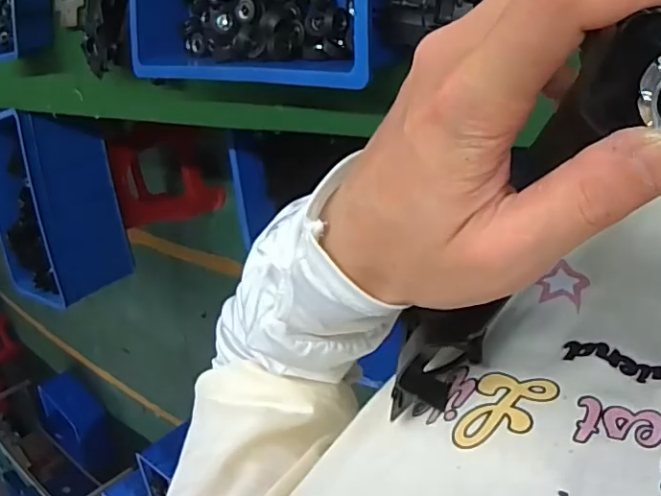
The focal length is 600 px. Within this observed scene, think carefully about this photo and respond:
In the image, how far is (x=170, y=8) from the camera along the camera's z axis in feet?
3.230

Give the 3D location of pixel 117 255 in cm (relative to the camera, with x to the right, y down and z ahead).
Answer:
(-74.6, 4.7, 197.1)

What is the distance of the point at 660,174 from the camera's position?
0.418ft

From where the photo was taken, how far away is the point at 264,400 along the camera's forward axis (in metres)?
0.321

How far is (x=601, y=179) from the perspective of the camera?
13.5cm

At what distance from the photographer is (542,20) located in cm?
11.9

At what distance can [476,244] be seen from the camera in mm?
160

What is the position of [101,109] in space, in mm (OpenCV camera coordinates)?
(-546, -293, 1286)

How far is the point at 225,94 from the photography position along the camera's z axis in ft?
3.220

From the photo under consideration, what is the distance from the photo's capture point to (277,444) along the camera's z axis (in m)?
0.307

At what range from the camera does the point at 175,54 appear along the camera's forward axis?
951 millimetres

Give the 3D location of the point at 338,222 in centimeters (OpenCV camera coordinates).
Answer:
(0.3, -0.9, 21.1)
